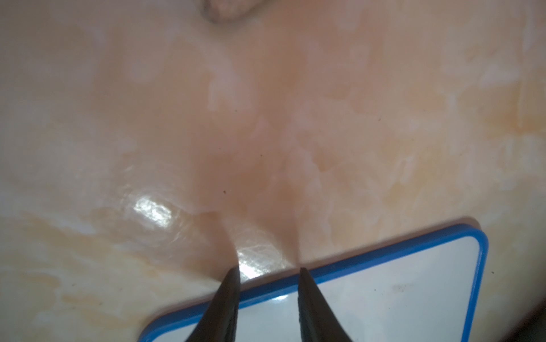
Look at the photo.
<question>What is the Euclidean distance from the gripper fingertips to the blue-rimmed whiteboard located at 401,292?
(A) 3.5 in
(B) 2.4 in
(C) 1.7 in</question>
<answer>A</answer>
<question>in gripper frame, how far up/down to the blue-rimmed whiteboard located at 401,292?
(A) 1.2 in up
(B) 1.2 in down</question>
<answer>B</answer>
